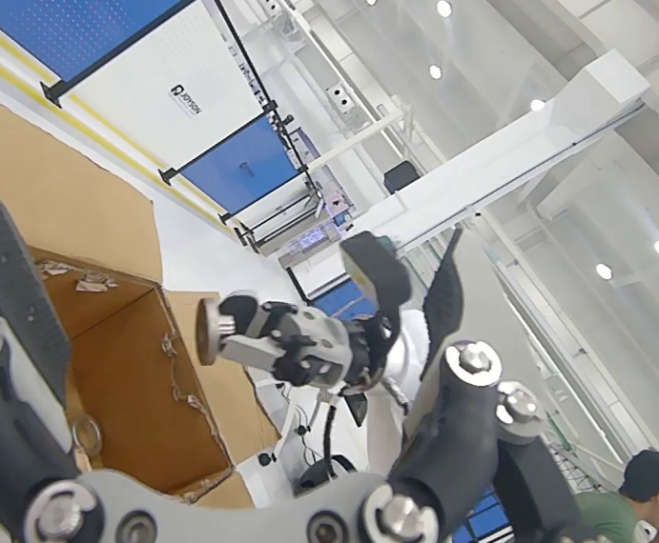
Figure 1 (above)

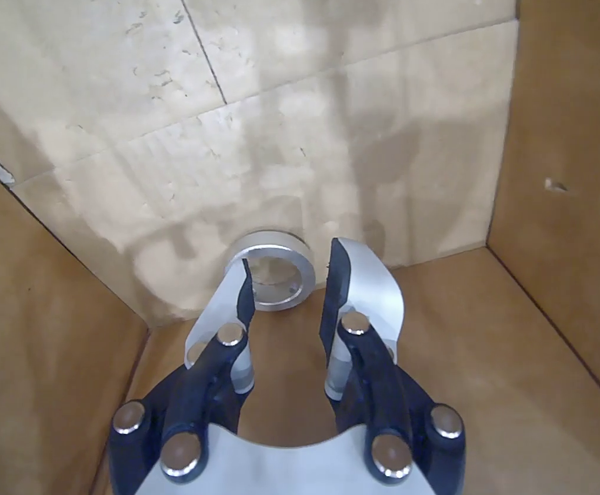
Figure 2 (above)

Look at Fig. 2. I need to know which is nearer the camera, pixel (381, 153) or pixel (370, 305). pixel (370, 305)
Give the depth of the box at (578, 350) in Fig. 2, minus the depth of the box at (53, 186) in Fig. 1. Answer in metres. -0.27 m
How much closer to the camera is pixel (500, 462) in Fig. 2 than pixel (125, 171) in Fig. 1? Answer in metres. 2.79 m
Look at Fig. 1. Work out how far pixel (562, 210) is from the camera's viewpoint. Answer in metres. 6.73 m
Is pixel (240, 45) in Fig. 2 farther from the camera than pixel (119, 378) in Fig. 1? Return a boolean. false
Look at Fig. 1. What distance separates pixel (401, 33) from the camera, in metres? 6.67 m
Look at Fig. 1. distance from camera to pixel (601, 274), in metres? 6.68 m
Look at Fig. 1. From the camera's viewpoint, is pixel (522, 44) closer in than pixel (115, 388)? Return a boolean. false
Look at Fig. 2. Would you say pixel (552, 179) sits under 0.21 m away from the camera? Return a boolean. true
